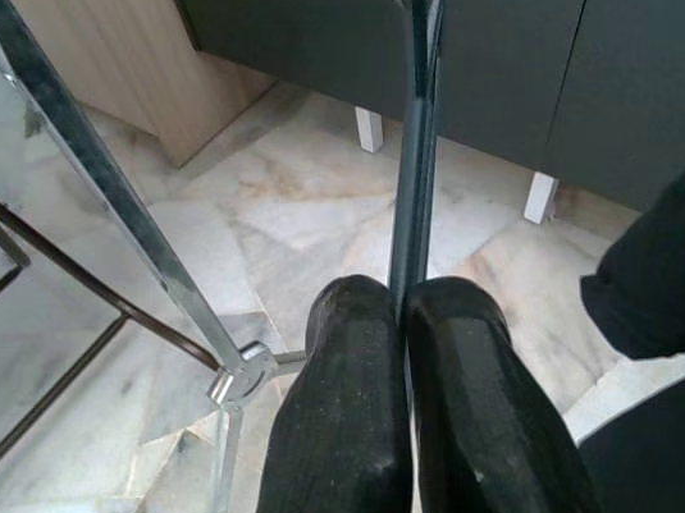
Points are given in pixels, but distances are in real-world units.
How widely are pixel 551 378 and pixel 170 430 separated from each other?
61.2 centimetres

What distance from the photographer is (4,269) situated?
108.8 centimetres

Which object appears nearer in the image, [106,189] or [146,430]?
[106,189]

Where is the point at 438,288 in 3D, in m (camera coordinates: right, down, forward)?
(0.016, 0.005, 0.086)

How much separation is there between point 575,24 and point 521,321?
0.46 m

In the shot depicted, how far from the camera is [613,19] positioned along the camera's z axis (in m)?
0.55

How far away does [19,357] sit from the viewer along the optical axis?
3.164 ft

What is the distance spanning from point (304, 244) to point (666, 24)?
2.192 ft

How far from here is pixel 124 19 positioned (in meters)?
0.95

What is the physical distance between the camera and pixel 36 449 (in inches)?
34.04

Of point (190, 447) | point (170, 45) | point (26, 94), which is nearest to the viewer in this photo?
point (26, 94)

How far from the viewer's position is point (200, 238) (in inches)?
41.55

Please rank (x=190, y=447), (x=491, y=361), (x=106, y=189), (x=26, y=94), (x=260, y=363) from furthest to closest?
1. (x=190, y=447)
2. (x=260, y=363)
3. (x=106, y=189)
4. (x=26, y=94)
5. (x=491, y=361)

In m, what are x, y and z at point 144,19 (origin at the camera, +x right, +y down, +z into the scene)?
(-0.362, -0.434, 0.972)

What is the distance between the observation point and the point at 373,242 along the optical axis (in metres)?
0.98

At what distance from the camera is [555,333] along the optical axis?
83.3 cm

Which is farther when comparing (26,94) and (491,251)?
(491,251)

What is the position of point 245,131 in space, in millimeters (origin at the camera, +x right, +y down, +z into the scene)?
(-221, -287, 1210)

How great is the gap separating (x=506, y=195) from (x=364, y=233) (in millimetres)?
285

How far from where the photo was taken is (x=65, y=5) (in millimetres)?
937

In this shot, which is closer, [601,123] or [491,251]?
[601,123]

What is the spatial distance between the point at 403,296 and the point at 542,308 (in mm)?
834

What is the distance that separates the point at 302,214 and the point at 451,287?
97.0 centimetres
